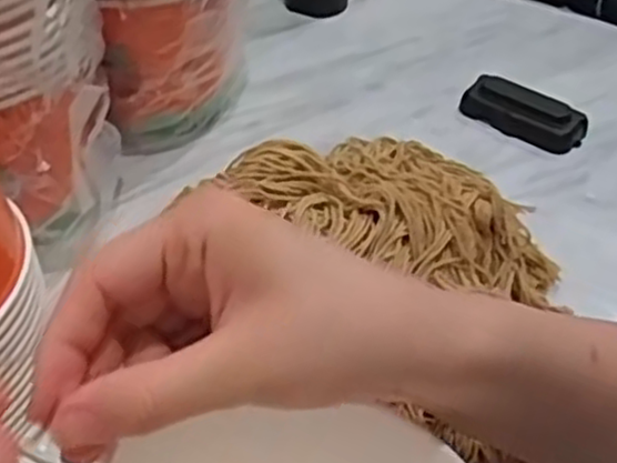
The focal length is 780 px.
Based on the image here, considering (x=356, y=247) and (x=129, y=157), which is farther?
(x=129, y=157)

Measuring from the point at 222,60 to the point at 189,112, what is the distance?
0.050 m

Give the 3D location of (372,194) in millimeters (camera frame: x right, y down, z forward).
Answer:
(34, -20, 406)

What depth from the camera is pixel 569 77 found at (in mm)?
702

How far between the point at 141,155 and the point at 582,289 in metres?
0.357

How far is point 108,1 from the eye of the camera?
1.766 ft

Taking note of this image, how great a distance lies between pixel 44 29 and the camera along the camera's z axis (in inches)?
17.36

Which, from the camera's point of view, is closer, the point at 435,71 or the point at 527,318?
the point at 527,318

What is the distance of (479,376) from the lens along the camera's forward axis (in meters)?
0.270

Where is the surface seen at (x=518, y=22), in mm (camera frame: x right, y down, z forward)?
(219, -217, 796)

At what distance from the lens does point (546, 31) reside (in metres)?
0.781

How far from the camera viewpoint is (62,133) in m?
0.473

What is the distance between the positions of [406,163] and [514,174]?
0.195 m

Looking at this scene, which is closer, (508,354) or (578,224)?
(508,354)

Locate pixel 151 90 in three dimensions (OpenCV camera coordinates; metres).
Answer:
(-0.119, -0.108, 0.593)

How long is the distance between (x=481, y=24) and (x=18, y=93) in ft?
1.658

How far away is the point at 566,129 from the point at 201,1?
0.307 m

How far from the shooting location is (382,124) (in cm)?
67.4

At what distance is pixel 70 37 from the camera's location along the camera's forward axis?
462 millimetres

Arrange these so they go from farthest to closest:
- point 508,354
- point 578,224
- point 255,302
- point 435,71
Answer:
point 435,71
point 578,224
point 508,354
point 255,302

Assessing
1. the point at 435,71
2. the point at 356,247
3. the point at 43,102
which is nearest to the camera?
the point at 356,247

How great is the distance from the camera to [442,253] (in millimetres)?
417

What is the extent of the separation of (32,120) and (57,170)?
3.6 cm
